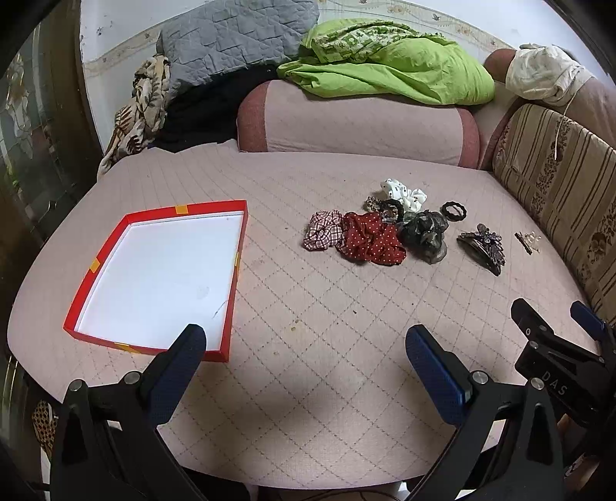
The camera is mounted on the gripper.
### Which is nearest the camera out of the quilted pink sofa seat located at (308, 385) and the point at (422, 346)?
The point at (422, 346).

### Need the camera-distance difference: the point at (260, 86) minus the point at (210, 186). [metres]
0.106 m.

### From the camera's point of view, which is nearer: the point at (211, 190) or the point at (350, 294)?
The point at (350, 294).

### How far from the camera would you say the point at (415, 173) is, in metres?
0.544 m.

